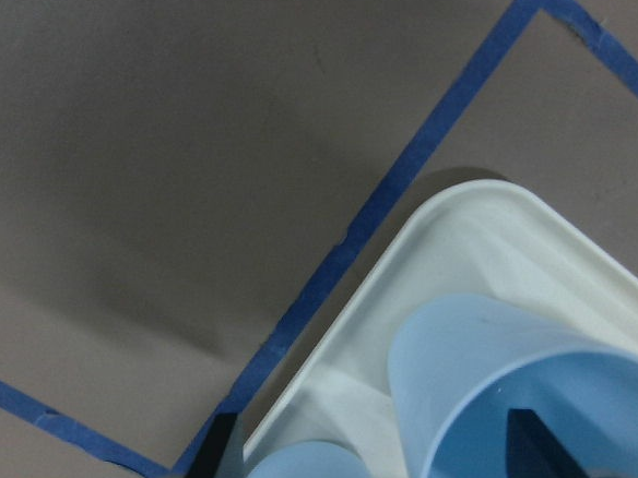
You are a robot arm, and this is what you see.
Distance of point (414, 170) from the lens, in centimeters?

Approximately 19.3 cm.

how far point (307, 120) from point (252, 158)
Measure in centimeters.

Approximately 2.4 cm.

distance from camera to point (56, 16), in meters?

Approximately 0.170 m.

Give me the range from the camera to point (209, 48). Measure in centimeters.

Approximately 17.7 cm.

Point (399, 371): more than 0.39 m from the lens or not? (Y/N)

N.

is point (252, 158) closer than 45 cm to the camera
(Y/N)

Y.

